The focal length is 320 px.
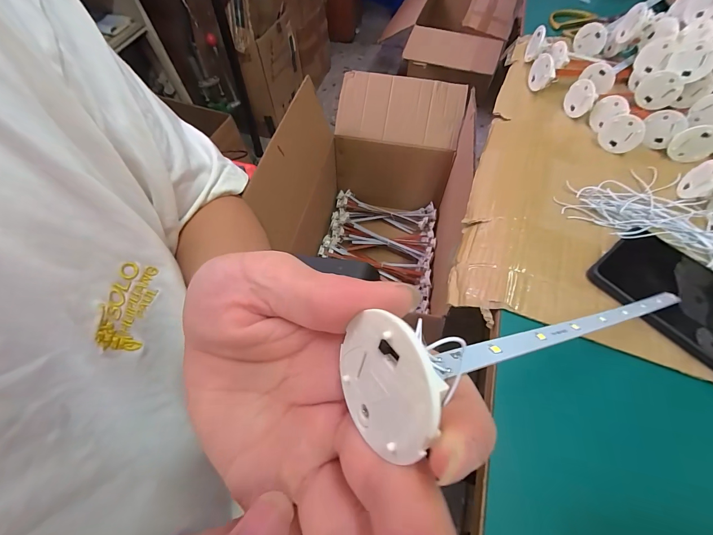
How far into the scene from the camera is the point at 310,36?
4.821 ft

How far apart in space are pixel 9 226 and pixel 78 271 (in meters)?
0.034

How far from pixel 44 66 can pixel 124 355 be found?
15.1 cm

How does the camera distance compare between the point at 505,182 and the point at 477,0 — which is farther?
the point at 477,0

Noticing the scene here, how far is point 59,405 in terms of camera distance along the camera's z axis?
0.167m

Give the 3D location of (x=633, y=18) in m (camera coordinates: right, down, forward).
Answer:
(0.331, -0.297, 0.378)

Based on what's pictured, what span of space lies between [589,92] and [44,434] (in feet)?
1.792

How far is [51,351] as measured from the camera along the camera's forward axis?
0.156 m

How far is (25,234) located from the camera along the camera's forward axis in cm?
14.2

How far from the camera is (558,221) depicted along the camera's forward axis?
11.93 inches

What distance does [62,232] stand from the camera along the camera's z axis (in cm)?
15.6

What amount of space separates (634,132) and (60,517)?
1.777ft

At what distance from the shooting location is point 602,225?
0.983 feet

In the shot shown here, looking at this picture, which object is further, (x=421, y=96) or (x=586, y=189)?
(x=421, y=96)

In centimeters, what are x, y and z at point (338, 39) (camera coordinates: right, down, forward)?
(-12.5, -155.7, 215.6)

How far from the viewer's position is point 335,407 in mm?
106

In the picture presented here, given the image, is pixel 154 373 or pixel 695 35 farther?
pixel 695 35

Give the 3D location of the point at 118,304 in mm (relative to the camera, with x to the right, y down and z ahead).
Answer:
(-138, 21, 182)

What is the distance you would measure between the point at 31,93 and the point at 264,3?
1.567m

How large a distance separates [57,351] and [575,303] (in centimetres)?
34.9

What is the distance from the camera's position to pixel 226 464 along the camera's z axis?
11.8cm

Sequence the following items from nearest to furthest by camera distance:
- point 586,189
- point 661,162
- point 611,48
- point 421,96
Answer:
point 586,189 → point 661,162 → point 611,48 → point 421,96

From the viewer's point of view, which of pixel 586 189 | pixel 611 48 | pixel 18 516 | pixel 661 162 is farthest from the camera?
pixel 611 48
